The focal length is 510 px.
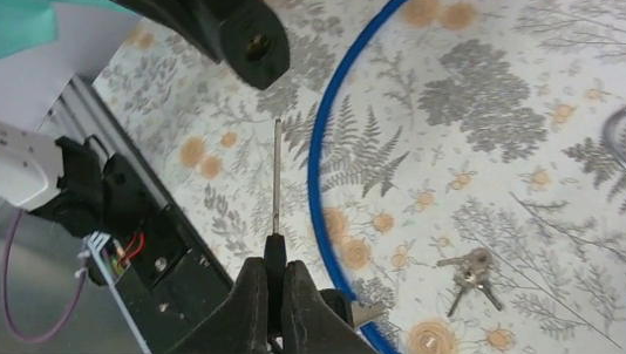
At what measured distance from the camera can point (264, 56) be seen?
235mm

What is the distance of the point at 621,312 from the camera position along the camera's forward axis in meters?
0.369

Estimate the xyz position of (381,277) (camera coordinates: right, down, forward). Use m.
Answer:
(0.061, 0.091, 0.458)

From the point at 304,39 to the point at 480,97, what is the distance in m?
0.217

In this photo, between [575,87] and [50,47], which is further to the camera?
[50,47]

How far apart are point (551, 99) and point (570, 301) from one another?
6.61 inches

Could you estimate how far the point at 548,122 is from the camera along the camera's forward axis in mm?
435

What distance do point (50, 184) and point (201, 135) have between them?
19.1 cm

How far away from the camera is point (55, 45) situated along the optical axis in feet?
2.442

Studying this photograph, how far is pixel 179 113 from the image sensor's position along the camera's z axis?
648 mm

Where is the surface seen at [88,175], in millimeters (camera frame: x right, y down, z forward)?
(-244, -2, 535)

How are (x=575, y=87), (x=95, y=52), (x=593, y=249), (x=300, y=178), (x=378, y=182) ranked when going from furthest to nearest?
(x=95, y=52)
(x=300, y=178)
(x=378, y=182)
(x=575, y=87)
(x=593, y=249)

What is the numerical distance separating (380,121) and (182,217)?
0.844 ft

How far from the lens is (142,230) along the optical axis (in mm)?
603

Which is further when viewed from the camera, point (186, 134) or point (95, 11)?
point (95, 11)

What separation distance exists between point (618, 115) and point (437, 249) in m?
0.174

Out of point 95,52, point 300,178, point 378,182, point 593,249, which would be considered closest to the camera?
point 593,249

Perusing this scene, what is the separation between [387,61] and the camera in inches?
20.73

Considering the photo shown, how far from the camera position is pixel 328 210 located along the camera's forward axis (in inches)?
19.84

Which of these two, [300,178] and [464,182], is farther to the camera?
[300,178]

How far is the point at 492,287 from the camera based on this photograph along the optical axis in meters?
0.413

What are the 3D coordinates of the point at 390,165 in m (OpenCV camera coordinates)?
(0.073, -0.010, 0.489)

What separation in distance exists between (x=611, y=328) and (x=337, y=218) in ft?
0.787
